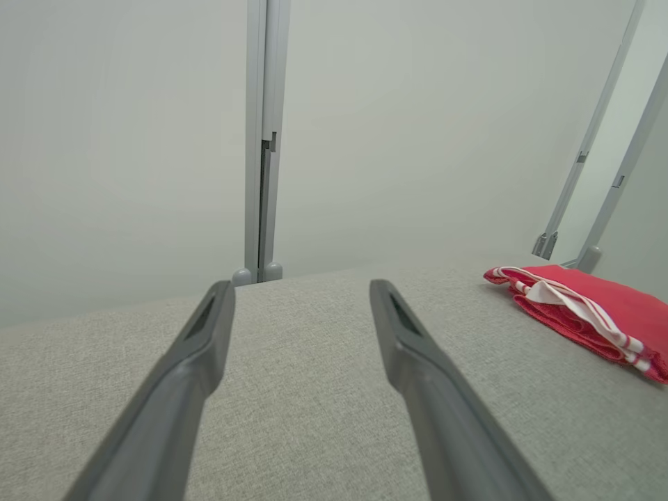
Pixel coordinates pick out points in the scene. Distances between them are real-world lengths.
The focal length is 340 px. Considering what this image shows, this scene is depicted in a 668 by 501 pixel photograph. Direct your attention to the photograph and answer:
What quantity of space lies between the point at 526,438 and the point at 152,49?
597mm

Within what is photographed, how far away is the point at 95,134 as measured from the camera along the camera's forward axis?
0.457 metres

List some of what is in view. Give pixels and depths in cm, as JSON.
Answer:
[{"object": "garment", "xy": [603, 314], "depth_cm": 33.6}]

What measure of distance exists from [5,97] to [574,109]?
1243 mm

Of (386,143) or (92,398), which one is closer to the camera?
(92,398)

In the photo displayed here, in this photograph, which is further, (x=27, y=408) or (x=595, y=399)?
(x=595, y=399)

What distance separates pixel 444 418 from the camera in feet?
0.203

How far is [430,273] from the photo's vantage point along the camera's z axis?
473 millimetres

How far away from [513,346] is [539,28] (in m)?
0.826

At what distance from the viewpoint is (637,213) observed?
96.6 centimetres

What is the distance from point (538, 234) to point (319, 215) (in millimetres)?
827

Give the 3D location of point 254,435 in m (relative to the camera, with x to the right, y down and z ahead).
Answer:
(-0.048, 0.114, 0.201)

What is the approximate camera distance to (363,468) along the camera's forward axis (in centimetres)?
19.2

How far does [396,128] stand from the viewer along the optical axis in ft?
2.390

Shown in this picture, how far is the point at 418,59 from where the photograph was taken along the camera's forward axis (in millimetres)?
688

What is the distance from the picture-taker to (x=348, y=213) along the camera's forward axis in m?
0.760

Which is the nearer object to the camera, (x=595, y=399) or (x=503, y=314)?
(x=595, y=399)

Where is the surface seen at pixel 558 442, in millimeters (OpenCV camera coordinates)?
(151, 129, 229)
